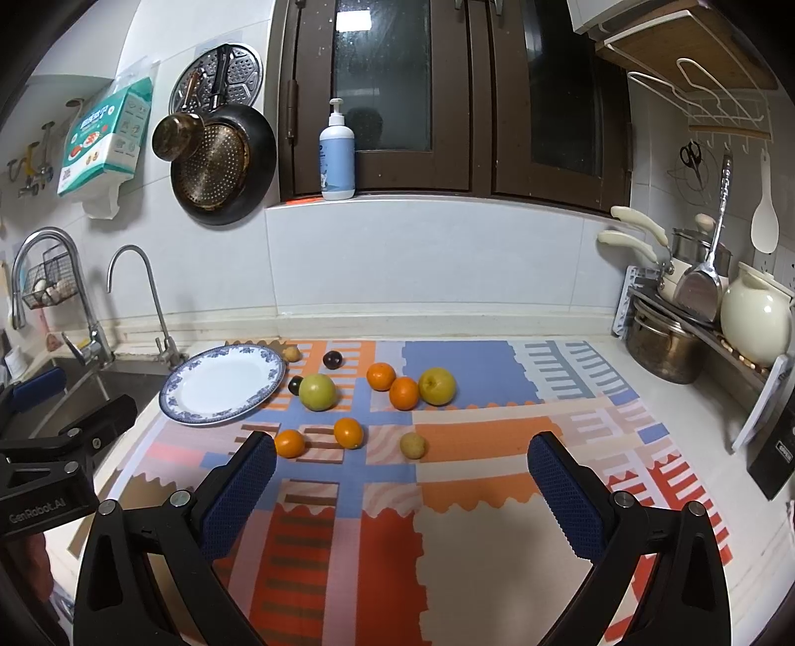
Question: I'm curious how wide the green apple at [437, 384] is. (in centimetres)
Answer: roughly 4.6 centimetres

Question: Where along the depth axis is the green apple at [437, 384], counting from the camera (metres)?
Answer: roughly 0.370 metres

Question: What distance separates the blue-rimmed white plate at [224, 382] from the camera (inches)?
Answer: roughly 16.5 inches

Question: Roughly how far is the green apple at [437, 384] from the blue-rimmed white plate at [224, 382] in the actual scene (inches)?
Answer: roughly 12.7 inches

